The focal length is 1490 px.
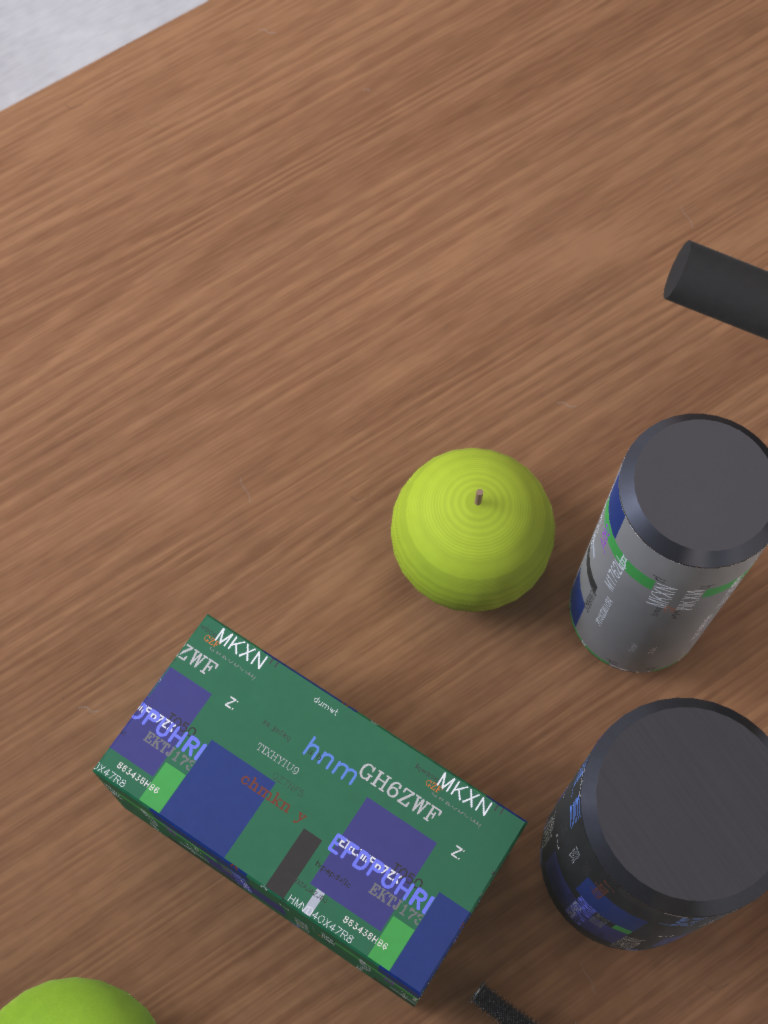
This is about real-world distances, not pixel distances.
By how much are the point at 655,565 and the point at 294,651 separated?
17.0 cm

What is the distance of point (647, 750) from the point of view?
453mm

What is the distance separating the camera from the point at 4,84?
1.57 m

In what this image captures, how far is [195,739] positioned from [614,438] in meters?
0.23

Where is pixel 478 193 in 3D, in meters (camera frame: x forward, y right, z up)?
(0.666, 0.042, 0.142)

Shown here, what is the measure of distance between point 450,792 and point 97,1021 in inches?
5.38

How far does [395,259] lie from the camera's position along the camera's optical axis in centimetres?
65.4

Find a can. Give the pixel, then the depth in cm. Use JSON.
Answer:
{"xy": [671, 541], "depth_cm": 46.5}

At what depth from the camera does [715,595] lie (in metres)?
0.50

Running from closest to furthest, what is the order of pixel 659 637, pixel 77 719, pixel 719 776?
pixel 719 776, pixel 659 637, pixel 77 719

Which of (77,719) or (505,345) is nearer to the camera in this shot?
(77,719)

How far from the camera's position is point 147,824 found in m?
0.56

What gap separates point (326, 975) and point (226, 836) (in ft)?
0.29

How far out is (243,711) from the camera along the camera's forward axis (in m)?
0.51

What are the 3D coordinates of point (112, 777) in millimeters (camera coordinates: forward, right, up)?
(499, -91, -89)

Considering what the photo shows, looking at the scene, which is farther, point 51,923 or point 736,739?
point 51,923

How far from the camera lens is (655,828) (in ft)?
1.46

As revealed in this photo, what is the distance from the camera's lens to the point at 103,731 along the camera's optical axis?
57.7cm
